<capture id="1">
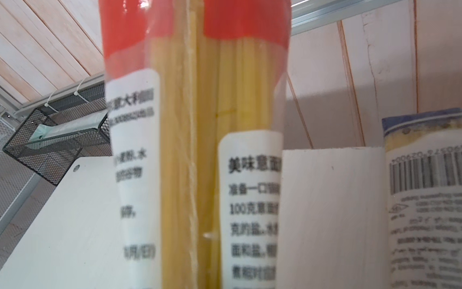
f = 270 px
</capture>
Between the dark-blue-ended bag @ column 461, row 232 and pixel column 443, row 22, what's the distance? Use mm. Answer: 267 mm
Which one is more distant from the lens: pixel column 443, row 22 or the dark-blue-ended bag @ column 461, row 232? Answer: Pixel column 443, row 22
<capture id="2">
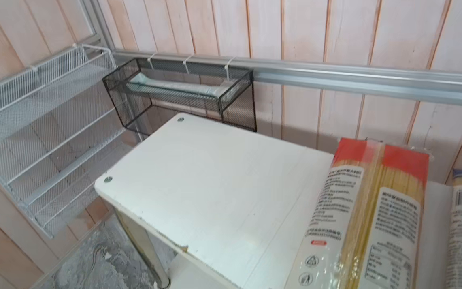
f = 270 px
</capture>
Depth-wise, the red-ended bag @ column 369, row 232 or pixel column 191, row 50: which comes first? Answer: The red-ended bag @ column 369, row 232
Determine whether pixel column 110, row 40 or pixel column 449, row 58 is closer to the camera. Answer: Pixel column 449, row 58
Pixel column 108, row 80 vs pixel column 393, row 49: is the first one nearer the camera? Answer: No
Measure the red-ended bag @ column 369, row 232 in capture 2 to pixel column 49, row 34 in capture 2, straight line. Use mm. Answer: 744 mm
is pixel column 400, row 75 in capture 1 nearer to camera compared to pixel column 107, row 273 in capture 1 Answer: No
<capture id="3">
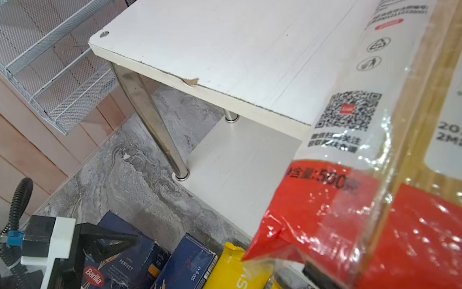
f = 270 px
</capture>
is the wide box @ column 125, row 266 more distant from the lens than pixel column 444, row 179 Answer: Yes
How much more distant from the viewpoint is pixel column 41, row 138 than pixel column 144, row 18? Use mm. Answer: 338 mm
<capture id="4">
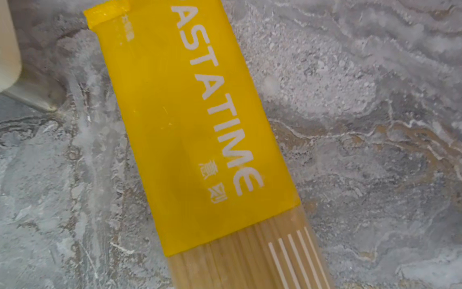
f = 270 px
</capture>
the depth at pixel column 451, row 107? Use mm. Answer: 179 mm
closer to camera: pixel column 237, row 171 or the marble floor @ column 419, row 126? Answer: Pixel column 237, row 171
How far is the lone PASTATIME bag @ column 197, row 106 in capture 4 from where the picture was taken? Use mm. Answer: 157 mm
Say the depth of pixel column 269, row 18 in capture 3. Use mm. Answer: 252 mm
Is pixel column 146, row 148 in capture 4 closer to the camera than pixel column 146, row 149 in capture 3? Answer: Yes
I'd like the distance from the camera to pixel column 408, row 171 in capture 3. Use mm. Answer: 107 mm
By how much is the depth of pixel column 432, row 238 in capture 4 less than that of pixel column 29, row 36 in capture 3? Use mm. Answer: 404 mm
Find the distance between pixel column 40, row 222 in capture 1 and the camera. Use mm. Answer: 318 mm
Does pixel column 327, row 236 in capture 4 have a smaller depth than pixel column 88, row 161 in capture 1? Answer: Yes
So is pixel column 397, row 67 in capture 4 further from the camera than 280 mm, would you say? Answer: No
